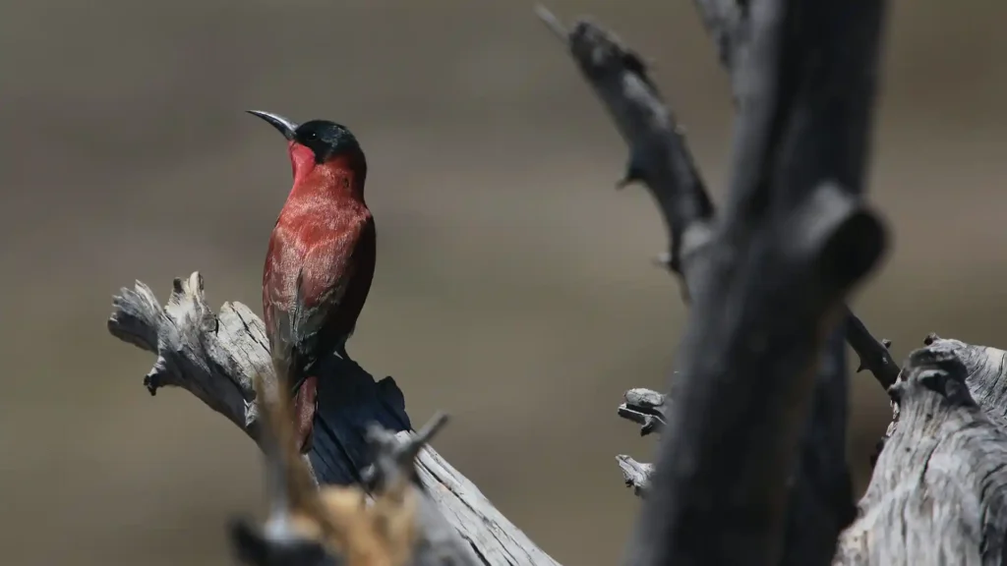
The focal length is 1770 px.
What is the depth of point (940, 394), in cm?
87.1
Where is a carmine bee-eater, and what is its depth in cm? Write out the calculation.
Position in the image: (318, 254)
Endpoints: (302, 451), (326, 122)
Apparent size = √((326 − 302)² + (451 − 122)²) = 330 px
True size ≈ 22.0 cm
Depth = focal length × true size ÷ apparent size = 1770 × 22.0 ÷ 330 = 118.0 cm
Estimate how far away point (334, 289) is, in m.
1.15
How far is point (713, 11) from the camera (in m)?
0.70
